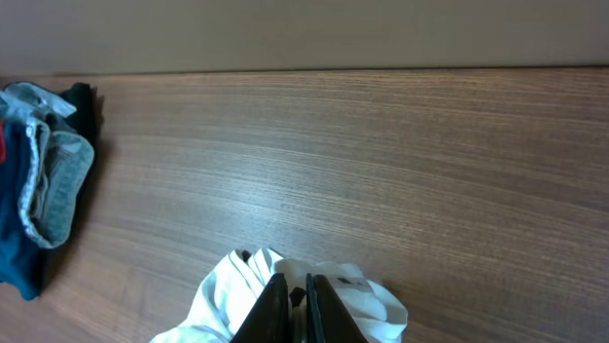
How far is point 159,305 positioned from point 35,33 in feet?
1.36

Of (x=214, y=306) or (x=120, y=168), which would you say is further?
(x=120, y=168)

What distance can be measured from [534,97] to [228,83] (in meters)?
0.34

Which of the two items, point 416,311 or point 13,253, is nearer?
point 416,311

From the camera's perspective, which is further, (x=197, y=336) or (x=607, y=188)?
(x=197, y=336)

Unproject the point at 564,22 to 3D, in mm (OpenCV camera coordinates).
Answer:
(182, -105, 229)

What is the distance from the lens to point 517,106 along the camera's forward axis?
0.29 meters

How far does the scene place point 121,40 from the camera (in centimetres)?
42.1

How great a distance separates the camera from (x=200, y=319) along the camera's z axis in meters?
0.36

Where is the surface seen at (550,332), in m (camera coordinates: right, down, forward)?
(0.182, 0.119, 0.246)

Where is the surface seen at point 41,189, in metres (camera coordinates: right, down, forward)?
(-0.384, 0.026, 0.481)

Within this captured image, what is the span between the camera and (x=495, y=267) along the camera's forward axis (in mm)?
269

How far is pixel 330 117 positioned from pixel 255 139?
0.10 m

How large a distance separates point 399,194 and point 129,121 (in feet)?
1.40

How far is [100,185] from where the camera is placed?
1.688 ft

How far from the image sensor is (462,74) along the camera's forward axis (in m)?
0.31

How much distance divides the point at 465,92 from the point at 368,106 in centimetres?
9.3

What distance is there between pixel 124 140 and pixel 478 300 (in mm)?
509

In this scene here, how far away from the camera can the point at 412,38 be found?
0.29 meters

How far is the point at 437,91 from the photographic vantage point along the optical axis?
320 mm

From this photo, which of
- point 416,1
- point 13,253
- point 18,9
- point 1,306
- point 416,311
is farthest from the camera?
point 1,306

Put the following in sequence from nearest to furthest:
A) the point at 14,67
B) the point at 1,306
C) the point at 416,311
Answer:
the point at 416,311
the point at 1,306
the point at 14,67

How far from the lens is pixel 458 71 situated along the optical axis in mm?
315
